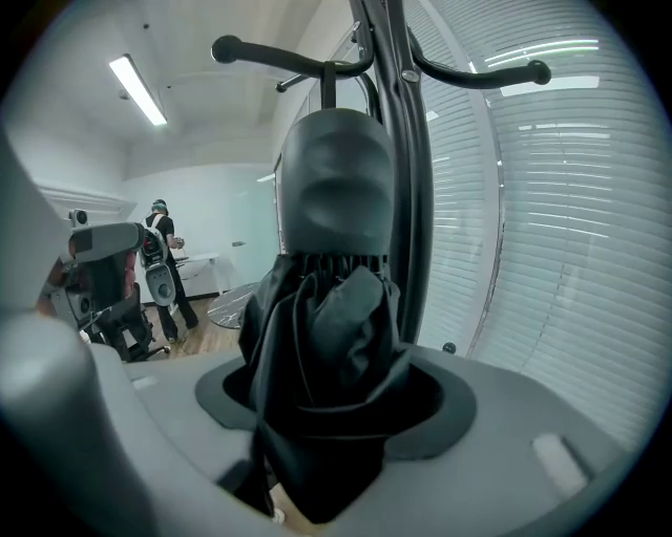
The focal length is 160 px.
how far away is point (301, 330) from the camera in this shot
about 69 millimetres

Locate a folded black umbrella with one point.
(327, 345)

